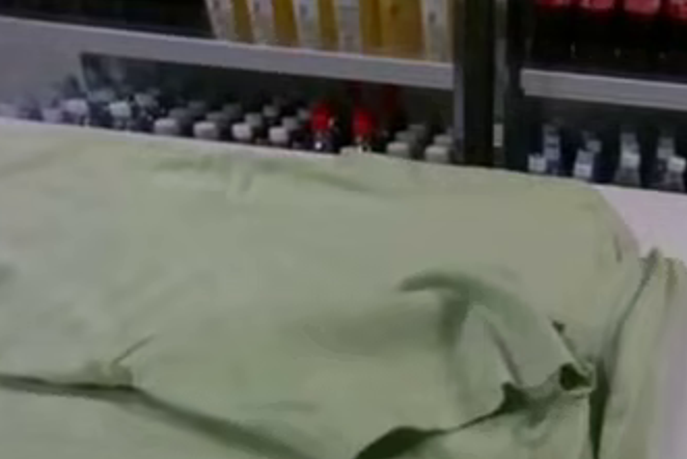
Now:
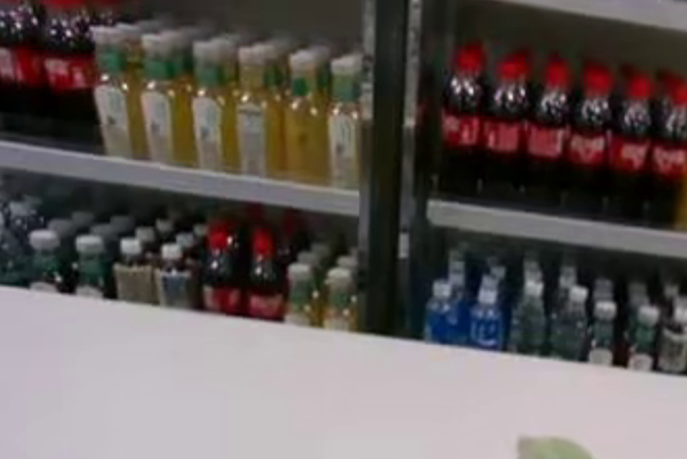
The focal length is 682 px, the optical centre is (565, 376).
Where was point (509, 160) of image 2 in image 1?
[604, 20]
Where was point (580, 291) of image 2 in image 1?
[678, 162]
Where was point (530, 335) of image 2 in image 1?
hidden
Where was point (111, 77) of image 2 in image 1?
out of view
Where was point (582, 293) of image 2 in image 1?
[680, 164]
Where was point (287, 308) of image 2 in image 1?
hidden
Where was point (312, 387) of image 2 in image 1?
[417, 211]
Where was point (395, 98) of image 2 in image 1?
out of view
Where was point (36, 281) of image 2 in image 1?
hidden
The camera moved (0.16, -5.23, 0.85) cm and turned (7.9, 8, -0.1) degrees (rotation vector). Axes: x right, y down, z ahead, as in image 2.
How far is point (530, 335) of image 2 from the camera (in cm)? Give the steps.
In image 1: hidden, so can't triangulate
Depth ≈ 125.8 cm
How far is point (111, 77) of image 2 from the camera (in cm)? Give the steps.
In image 1: out of view, so can't triangulate
Depth ≈ 106.2 cm
